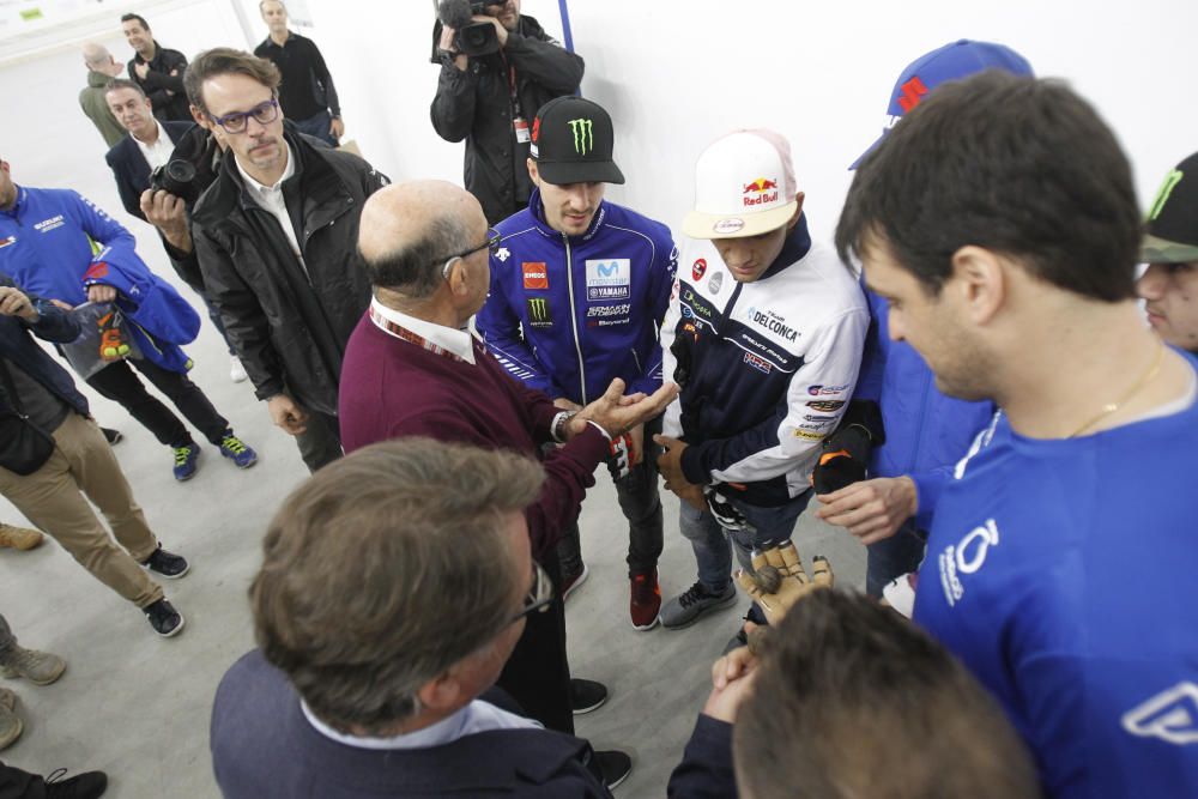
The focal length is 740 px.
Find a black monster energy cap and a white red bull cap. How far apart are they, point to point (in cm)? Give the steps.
Black monster energy cap: at (574, 143), depth ≈ 144.1 cm
White red bull cap: at (743, 186), depth ≈ 114.3 cm
Offset in the image plane ≈ 32.1 cm
Depth offset = 144.1 - 114.3 = 29.8 cm
Distance = sqrt(offset in the image plane^2 + depth offset^2) = sqrt(32.1^2 + 29.8^2) = 43.8 cm
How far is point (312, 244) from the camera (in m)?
1.674
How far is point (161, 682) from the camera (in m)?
1.915
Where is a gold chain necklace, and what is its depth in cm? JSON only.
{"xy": [1127, 395], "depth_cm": 65.9}
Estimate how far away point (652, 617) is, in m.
1.841
